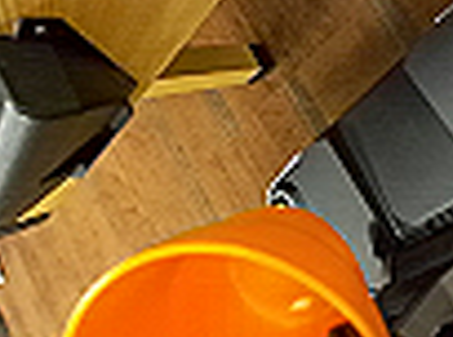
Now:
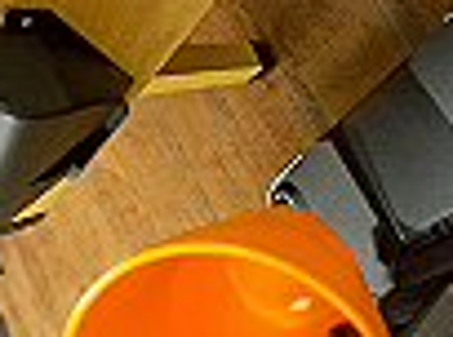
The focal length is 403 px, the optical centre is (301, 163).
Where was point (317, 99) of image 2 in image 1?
[314, 99]
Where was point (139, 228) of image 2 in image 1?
[140, 228]
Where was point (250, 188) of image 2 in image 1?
[250, 188]
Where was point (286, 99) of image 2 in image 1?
[284, 100]
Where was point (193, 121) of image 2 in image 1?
[192, 123]
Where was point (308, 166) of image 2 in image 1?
[307, 165]
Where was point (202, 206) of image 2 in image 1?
[202, 206]
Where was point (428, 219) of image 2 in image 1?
[423, 215]
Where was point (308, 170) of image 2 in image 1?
[307, 170]
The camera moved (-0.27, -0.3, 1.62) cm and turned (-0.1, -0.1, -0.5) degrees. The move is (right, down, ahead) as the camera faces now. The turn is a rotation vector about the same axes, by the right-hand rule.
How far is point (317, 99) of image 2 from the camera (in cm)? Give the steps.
Same point in image 1: (314, 99)
Lens distortion: small
Corrected for the turn = (314, 99) rotated by (0.1, 0.1, 0.5) degrees = (315, 98)
Disparity in x = 315 - 317 = -2 px, too small to triangulate
Estimated depth ~ 101.7 cm
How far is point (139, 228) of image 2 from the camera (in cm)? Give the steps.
Same point in image 1: (140, 228)
Lens distortion: small
Corrected for the turn = (140, 228) rotated by (0.1, 0.1, 0.5) degrees = (140, 226)
Disparity in y = 226 - 228 = -2 px, too small to triangulate
Estimated depth ~ 185.9 cm
